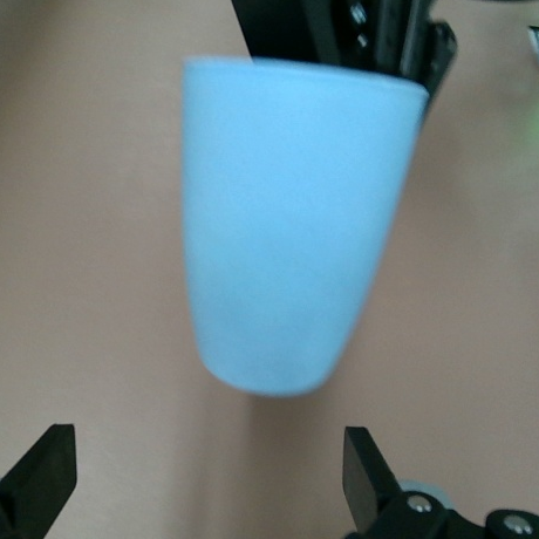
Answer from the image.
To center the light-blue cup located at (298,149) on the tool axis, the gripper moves 3 centimeters right and 10 centimeters up.
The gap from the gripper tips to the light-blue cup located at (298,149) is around 11 centimeters.
